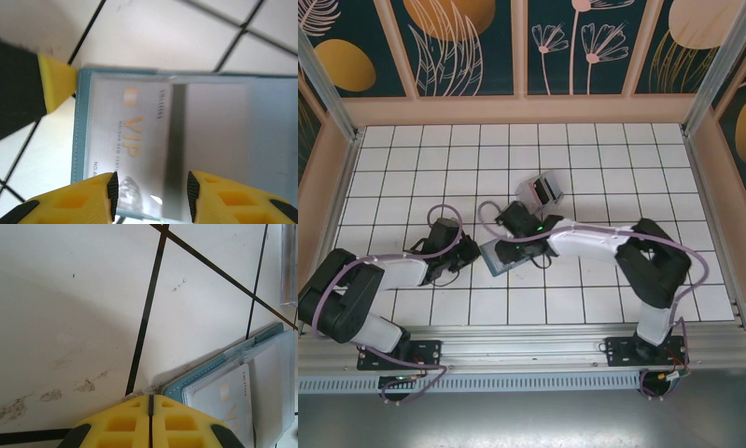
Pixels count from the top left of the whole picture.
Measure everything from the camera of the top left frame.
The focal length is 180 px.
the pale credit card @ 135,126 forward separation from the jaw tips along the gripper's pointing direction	4.7 cm
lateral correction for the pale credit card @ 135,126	Left
